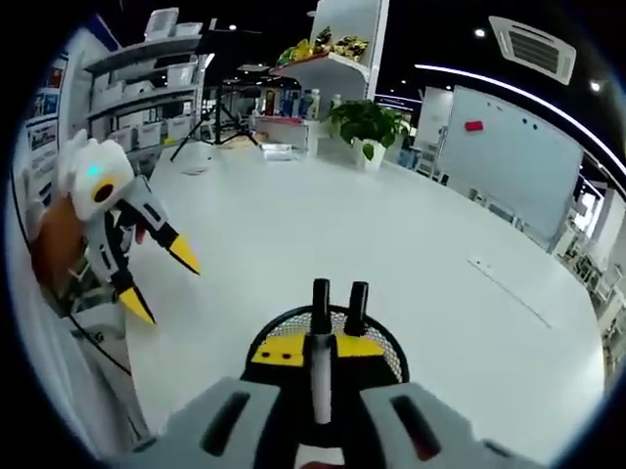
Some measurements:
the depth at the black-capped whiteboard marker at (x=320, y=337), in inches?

4.2

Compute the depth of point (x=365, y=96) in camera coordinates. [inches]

36.1

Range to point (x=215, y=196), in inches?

17.6

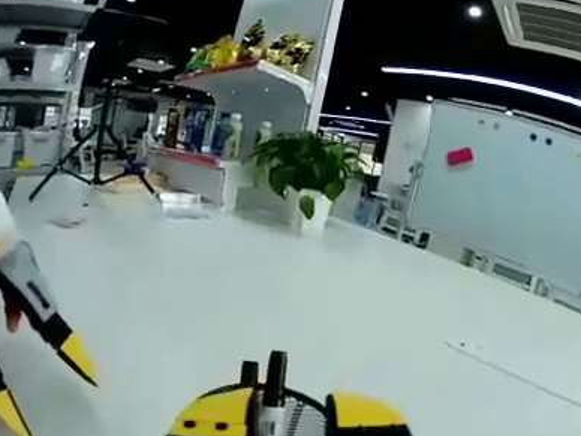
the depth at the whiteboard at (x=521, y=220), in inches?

38.9

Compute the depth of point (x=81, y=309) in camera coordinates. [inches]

13.3

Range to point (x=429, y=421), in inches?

10.1

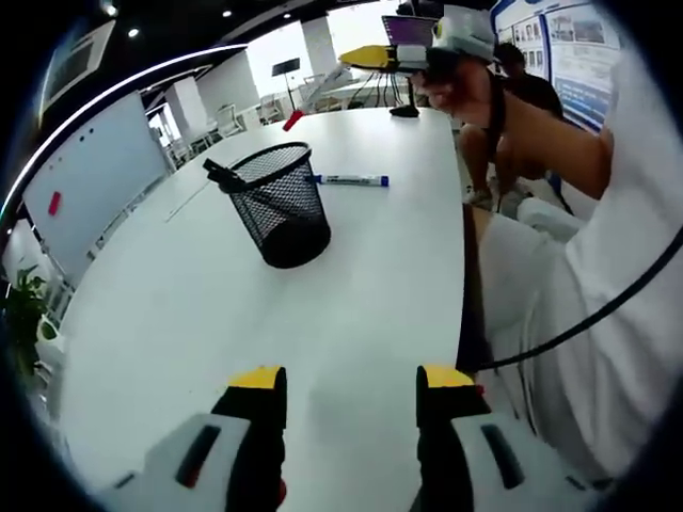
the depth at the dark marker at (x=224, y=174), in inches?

6.1

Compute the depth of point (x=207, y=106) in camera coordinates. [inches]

156.7

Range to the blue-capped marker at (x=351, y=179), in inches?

11.9

